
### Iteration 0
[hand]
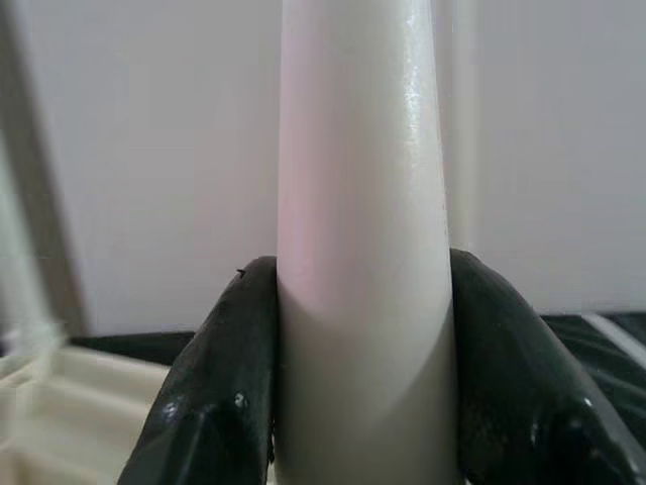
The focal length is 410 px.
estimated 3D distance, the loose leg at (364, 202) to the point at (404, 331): 0.02 m
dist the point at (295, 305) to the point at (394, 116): 0.04 m

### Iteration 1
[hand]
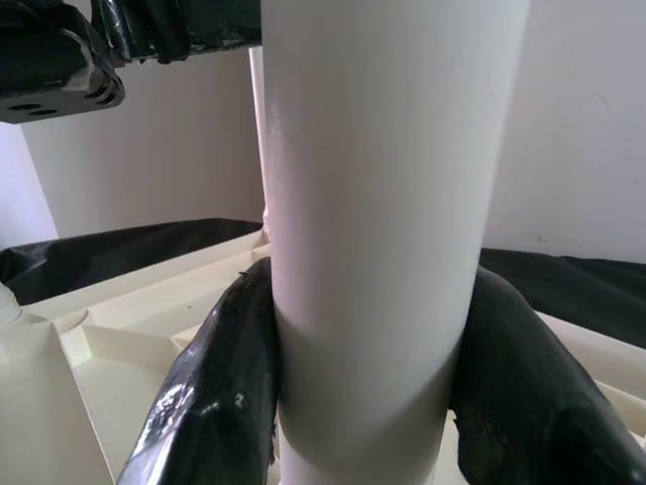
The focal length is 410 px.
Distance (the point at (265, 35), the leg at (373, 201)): 0.03 m
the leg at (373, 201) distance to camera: 0.06 m

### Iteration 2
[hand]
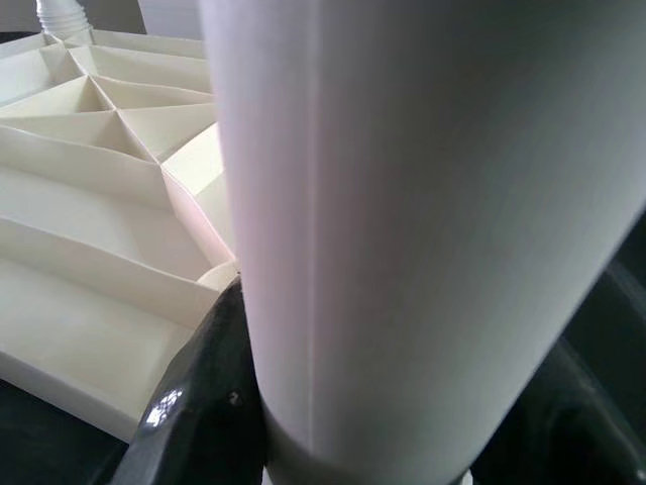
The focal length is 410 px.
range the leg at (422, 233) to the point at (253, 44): 0.03 m
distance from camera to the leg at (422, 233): 0.05 m
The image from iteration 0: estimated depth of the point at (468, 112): 0.46 m
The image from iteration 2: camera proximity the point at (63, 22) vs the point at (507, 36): the point at (507, 36)
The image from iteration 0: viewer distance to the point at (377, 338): 0.07 m
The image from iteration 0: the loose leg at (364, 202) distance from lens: 0.07 m
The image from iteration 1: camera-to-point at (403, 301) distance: 0.06 m
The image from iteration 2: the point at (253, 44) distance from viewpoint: 0.05 m
